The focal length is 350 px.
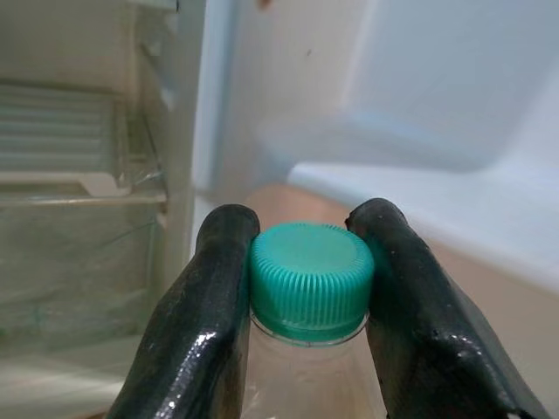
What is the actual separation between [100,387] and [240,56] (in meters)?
0.384

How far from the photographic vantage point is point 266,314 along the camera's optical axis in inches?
2.96

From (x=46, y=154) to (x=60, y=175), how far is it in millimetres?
39

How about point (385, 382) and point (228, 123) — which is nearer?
point (385, 382)

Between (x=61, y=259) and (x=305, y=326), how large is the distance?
1.166 feet

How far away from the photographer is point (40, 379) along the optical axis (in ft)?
1.239

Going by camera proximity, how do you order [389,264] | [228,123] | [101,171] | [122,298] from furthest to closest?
[122,298]
[101,171]
[228,123]
[389,264]

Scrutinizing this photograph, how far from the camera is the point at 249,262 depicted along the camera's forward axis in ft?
0.257

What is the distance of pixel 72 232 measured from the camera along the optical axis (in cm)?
33.5

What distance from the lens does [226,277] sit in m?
0.067

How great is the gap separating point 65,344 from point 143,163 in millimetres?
237

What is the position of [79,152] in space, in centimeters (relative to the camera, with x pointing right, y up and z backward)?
(-18.6, 4.8, -33.3)

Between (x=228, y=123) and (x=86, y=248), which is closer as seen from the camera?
(x=228, y=123)

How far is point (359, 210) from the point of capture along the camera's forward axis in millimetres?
94

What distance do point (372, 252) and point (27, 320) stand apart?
429mm

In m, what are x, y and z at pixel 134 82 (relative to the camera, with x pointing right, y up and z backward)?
(-0.204, 0.172, -0.501)

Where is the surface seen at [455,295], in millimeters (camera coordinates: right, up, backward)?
(31, -16, -62)

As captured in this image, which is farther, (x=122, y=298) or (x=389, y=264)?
(x=122, y=298)

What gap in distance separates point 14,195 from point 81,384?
0.716 feet

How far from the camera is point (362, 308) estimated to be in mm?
76

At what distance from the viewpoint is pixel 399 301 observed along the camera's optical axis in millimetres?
66

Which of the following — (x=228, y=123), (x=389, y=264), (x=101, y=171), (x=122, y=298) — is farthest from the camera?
(x=122, y=298)

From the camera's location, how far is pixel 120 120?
0.412 metres
